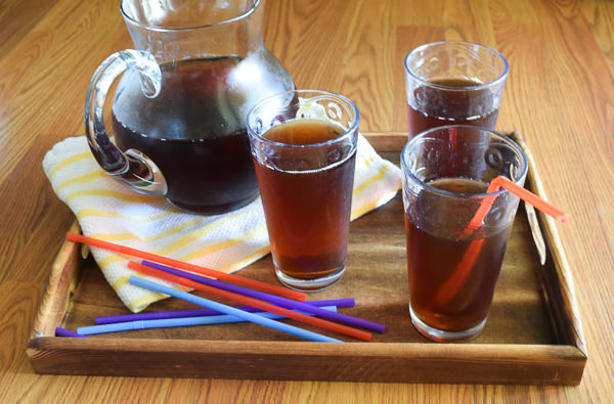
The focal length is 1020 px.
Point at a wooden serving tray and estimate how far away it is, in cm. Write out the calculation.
Position in the image: (379, 297)
Edges: (31, 338), (575, 309)
Apparent span = √((575 − 31)² + (338 − 309)²) = 545 px
Real span ≈ 39.6 cm
Depth = focal length × real span / apparent span = 1020 × 39.6 / 545 = 74.1 cm
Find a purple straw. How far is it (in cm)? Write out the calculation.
Position in the image: (207, 312)
Edges: (96, 320), (354, 302)
Apparent span = √((354 − 96)² + (320 − 302)²) = 259 px
Real span ≈ 19.6 cm
Depth = focal length × real span / apparent span = 1020 × 19.6 / 259 = 77.2 cm
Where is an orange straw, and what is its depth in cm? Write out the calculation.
Position in the image: (253, 302)
Edges: (128, 265), (369, 339)
Apparent span = √((369 − 128)² + (339 − 265)²) = 252 px
Real span ≈ 18.7 cm
Depth = focal length × real span / apparent span = 1020 × 18.7 / 252 = 75.7 cm
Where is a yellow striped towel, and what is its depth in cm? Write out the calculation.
Position in the image: (175, 224)
Edges: (77, 218), (399, 187)
Apparent span = √((399 − 77)² + (218 − 187)²) = 323 px
Real span ≈ 27.2 cm
Depth = focal length × real span / apparent span = 1020 × 27.2 / 323 = 85.9 cm
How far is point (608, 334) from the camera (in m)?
0.757
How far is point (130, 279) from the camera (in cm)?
79.5
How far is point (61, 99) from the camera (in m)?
1.083
